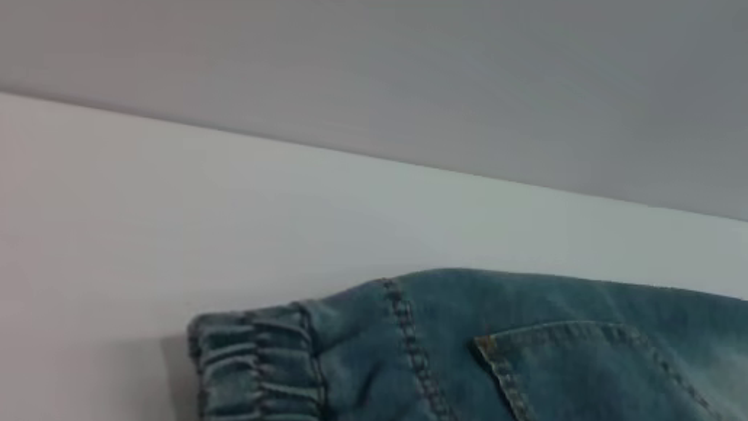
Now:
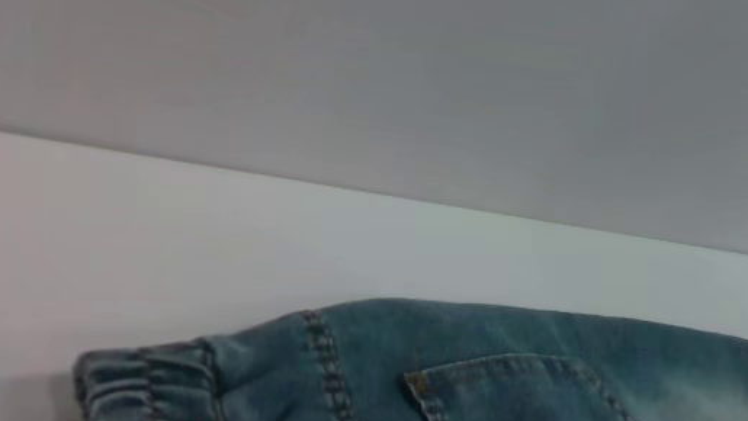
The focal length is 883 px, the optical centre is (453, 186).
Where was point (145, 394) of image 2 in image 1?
[253, 357]
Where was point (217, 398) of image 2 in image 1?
[314, 358]
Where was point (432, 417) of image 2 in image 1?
[502, 378]
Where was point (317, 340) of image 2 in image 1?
[396, 306]
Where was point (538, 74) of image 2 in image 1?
[592, 56]
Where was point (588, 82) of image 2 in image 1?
[641, 62]
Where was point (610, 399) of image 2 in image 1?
[665, 364]
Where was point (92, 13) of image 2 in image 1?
[184, 5]
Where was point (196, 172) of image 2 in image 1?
[274, 152]
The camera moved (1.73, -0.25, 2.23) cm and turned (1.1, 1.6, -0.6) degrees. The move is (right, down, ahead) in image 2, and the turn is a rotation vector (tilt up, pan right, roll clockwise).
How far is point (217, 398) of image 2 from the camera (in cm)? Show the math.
Match in image 1: (314, 358)
Lens distortion: small
With the camera's turn undone = (314, 358) rotated by (-1.1, -1.6, 0.6) degrees = (286, 375)
Parallax in x = 286 - 217 = 69 px
Pixels from centre = 286 - 453 = -167 px
Depth = (focal length * move right - pixels from centre * move ahead) / parallax = (883 * 1.73 - (-167) * 2.23) / 69 = (1527.59 - (-372.41)) / 69 = 1900 / 69 = 27.5 cm
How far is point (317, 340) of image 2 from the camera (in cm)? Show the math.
Match in image 1: (396, 306)
Lens distortion: small
With the camera's turn undone = (396, 306) rotated by (-1.1, -1.6, 0.6) degrees = (370, 323)
Parallax in x = 370 - 317 = 53 px
Pixels from centre = 370 - 453 = -83 px
Depth = (focal length * move right - pixels from centre * move ahead) / parallax = (883 * 1.73 - (-83) * 2.23) / 53 = (1527.59 - (-185.09)) / 53 = 1712.68 / 53 = 32.3 cm
